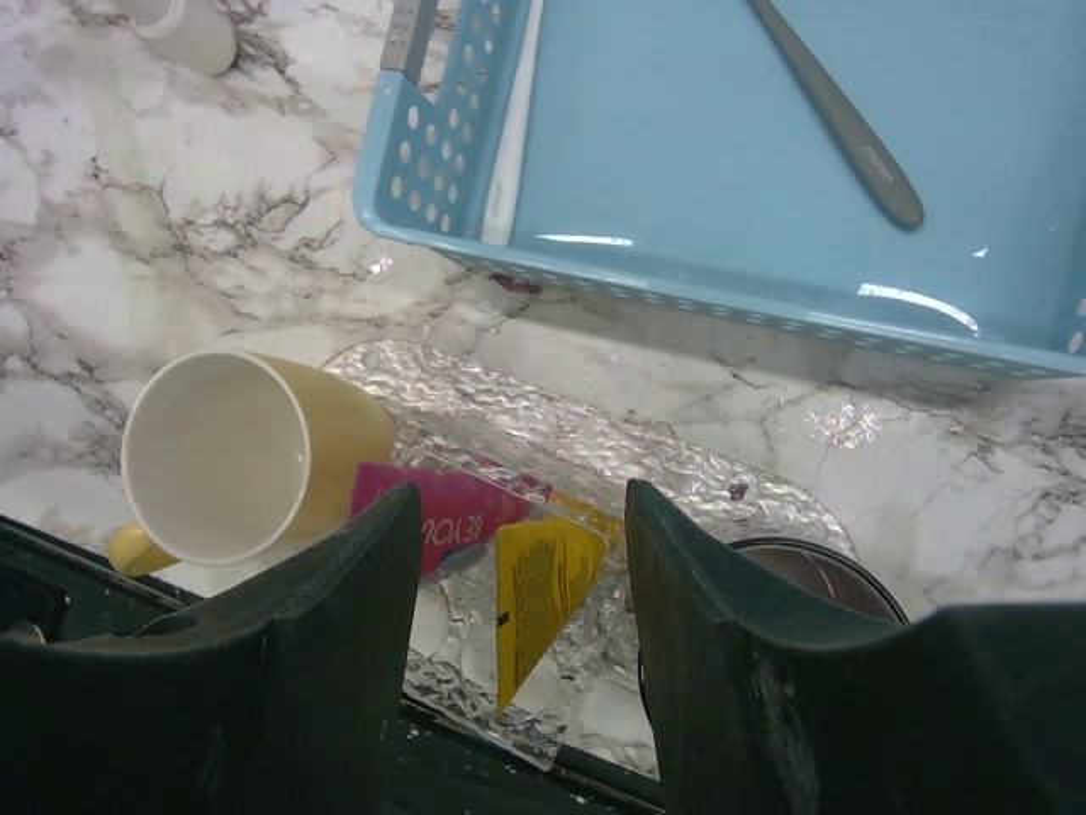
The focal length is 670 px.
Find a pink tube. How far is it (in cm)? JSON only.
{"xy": [465, 508], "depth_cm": 23.5}
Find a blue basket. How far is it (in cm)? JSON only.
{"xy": [688, 185], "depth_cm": 31.1}
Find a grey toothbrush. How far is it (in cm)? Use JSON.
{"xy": [879, 174], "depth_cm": 28.4}
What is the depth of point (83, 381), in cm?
38.5
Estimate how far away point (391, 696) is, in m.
0.12
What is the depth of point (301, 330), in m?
0.35
